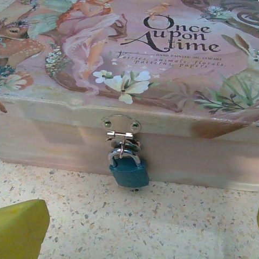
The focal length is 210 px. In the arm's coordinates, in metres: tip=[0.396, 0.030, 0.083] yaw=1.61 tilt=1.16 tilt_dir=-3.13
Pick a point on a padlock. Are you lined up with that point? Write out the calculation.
Padlock: pixel (129, 172)
Spot straight below the gripper: (145, 246)
Offset right in the picture ≈ -0.012 m
Offset up in the picture ≈ 0.039 m
Picture right, in the arm's axes = (cos(yaw), sin(yaw)) = (cos(1.61), sin(1.61)) = (-0.039, 0.999)
Picture up, in the arm's axes = (-sin(yaw), cos(yaw)) = (-0.999, -0.039)
Move = offset right · picture right + offset up · picture up = -0.012 · (-0.039, 0.999) + 0.039 · (-0.999, -0.039) = (-0.038, -0.014) m
New position = tip + move = (0.396, 0.030) + (-0.038, -0.014) = (0.358, 0.016) m
Length of the move = √((-0.038)² + (-0.014)²) = 0.040 m
Lined up (within 0.02 m)? 0.040 ≥ 0.02, so no
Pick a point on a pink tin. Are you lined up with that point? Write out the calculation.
Pink tin: pixel (202, 146)
Spot straight below the gripper: (145, 246)
Offset right in the picture ≈ 0.033 m
Offset up in the picture ≈ 0.044 m
Picture right, in the arm's axes = (cos(yaw), sin(yaw)) = (cos(1.61), sin(1.61)) = (-0.039, 0.999)
Picture up, in the arm's axes = (-sin(yaw), cos(yaw)) = (-0.999, -0.039)
Move = offset right · picture right + offset up · picture up = 0.033 · (-0.039, 0.999) + 0.044 · (-0.999, -0.039) = (-0.045, 0.031) m
New position = tip + move = (0.396, 0.030) + (-0.045, 0.031) = (0.351, 0.061) m
Length of the move = √((-0.045)² + 0.031²) = 0.055 m
Lined up (within 0.02 m)? 0.055 ≥ 0.02, so no
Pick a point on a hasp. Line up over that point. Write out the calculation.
Hasp: pixel (120, 129)
Spot straight below the gripper: (145, 246)
Offset right in the picture ≈ -0.017 m
Offset up in the picture ≈ 0.047 m
Picture right, in the arm's axes = (cos(yaw), sin(yaw)) = (cos(1.61), sin(1.61)) = (-0.039, 0.999)
Picture up, in the arm's axes = (-sin(yaw), cos(yaw)) = (-0.999, -0.039)
Move = offset right · picture right + offset up · picture up = -0.017 · (-0.039, 0.999) + 0.047 · (-0.999, -0.039) = (-0.046, -0.019) m
New position = tip + move = (0.396, 0.030) + (-0.046, -0.019) = (0.350, 0.011) m
Length of the move = √((-0.046)² + (-0.019)²) = 0.050 m
Already lined up (within 0.02 m)? 0.050 ≥ 0.02, so no
